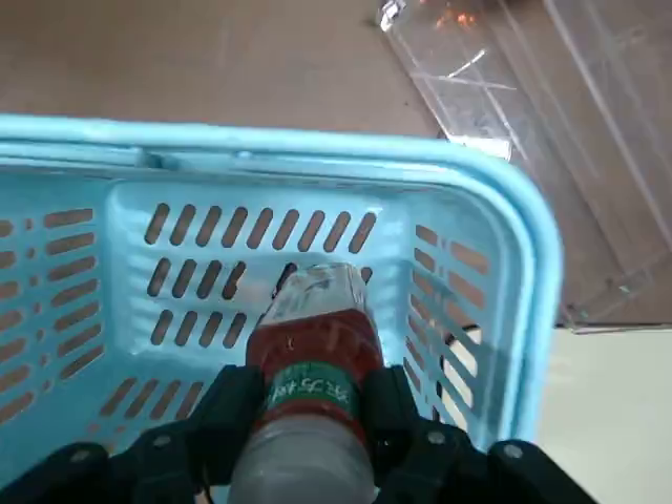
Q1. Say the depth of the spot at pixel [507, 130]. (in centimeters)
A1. approx. 33.5 cm

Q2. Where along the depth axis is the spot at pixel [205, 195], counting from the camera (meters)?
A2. approx. 0.339 m

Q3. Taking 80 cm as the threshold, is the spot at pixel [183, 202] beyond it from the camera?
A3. no

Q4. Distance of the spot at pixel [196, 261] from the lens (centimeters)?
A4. approx. 35.1 cm

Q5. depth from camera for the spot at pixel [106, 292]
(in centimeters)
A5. approx. 34.2 cm

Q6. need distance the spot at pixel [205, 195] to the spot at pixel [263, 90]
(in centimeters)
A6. approx. 9.8 cm

